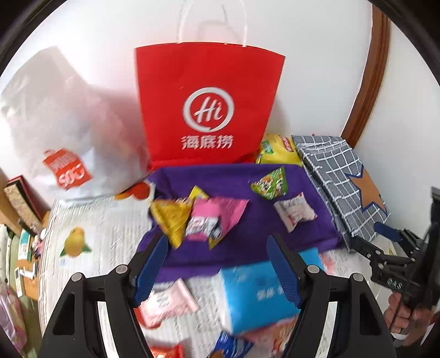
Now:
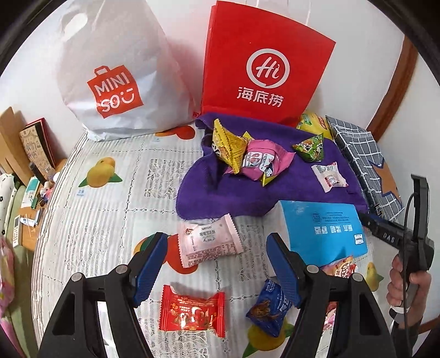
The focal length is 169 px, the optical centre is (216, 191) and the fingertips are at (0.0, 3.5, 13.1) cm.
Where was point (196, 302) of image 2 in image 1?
[162, 351]
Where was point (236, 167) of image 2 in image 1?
[176, 241]
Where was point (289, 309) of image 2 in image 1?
[245, 354]
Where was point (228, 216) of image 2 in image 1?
[181, 281]
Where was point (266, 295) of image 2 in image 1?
[221, 345]
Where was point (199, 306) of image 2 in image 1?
[164, 354]
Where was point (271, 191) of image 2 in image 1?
[221, 250]
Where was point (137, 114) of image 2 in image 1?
[91, 185]
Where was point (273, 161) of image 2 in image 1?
[217, 223]
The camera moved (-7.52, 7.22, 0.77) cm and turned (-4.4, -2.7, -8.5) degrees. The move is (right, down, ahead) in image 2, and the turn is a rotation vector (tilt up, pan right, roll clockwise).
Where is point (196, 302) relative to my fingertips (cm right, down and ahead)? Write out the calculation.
In image 1: (162, 351)
Lens distortion: too large to triangulate
Depth ≈ 14.5 cm
Right of the camera ≈ -2.1 cm
Down from the camera ≈ 11.4 cm
From the fingertips = (right, down, depth) - fingertips = (-2.1, 11.4, 14.5) - (0.0, 3.5, 13.1) = (-2.1, 7.9, 1.4) cm
Would the fingertips close on that exact spot? no
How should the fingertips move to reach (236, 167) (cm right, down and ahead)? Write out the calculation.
In image 1: (176, 241)
Lens distortion: small
Corrected for the turn = (176, 241) rotated by (4.4, 2.7, 8.5) degrees = (179, 221)
Disparity in x = 179 - 236 = -57 px
Pixels from centre = 179 - 216 = -37 px
Depth = (focal length × move right - pixels from centre × move ahead) / disparity = (169 × (-7.52) - (-37) × 0.77) / (-57) = (-1270.88 - (-28.49)) / (-57) = -1242.39 / (-57) = 21.8 cm
Right of the camera = (x - centre x) × depth / focal length = (236 - 216) × 21.8 / 169 = 2.6 cm
Down from the camera = (y - centre y) × depth / focal length = (167 - 191) × 21.8 / 169 = -3.1 cm
From the fingertips = (right, down, depth) - fingertips = (2.6, -3.1, 21.8) - (0.0, 3.5, 13.1) = (2.6, -6.6, 8.7) cm
Would the fingertips close on that exact spot? no
